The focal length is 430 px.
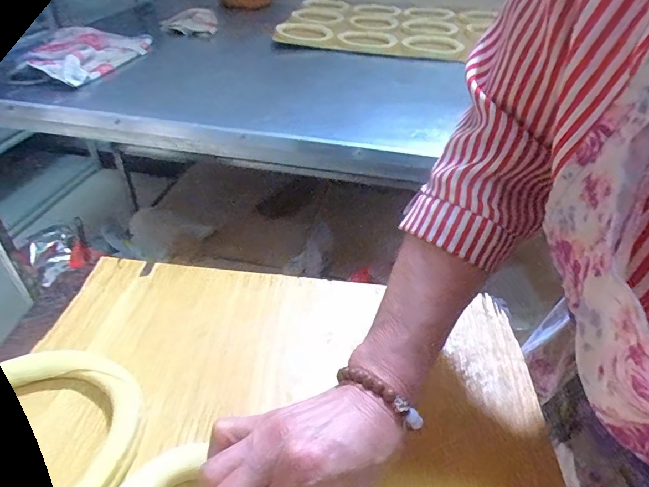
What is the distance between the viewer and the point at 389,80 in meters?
0.969

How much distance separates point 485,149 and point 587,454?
21.8 centimetres

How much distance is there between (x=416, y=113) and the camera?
0.788 m

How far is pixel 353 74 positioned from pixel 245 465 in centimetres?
94.1

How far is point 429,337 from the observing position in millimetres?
283

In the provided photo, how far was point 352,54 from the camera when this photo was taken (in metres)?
1.075

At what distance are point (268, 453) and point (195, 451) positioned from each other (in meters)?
0.094

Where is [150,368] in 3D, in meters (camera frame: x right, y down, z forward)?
(-0.148, 0.106, 0.364)

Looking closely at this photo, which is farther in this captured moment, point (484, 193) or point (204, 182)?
point (204, 182)

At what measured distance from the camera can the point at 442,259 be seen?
0.291m

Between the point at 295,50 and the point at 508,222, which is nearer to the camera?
the point at 508,222

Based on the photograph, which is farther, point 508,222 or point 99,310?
point 99,310

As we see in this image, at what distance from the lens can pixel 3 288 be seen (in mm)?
1346

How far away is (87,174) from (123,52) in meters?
1.338

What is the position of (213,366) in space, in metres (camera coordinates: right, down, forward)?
(-0.097, 0.107, 0.373)

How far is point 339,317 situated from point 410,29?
1.151 metres

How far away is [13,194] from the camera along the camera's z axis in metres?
1.839

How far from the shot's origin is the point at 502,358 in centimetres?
39.4

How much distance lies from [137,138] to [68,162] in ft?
4.794

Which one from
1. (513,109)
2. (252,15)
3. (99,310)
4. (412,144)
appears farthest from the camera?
(252,15)

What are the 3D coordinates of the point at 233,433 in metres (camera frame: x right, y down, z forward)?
(-0.056, 0.117, 0.265)

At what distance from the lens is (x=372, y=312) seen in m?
0.429

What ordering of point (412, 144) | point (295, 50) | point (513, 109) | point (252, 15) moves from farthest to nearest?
point (252, 15) > point (295, 50) > point (412, 144) > point (513, 109)
